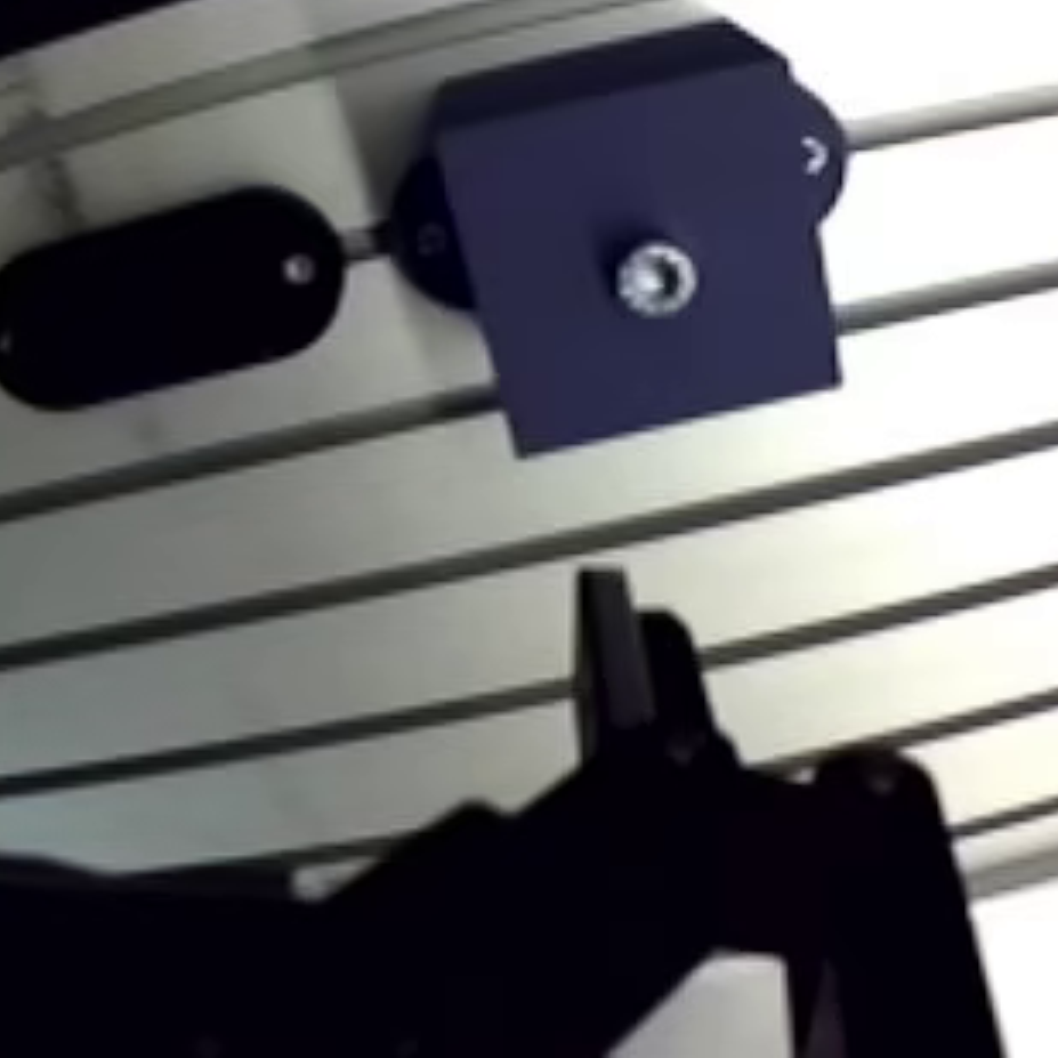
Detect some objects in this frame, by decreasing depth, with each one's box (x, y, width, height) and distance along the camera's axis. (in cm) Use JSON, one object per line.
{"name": "silver metal bolt", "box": [613, 240, 85, 78], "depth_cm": 26.7}
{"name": "dark blue box", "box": [431, 24, 415, 431], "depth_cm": 26.6}

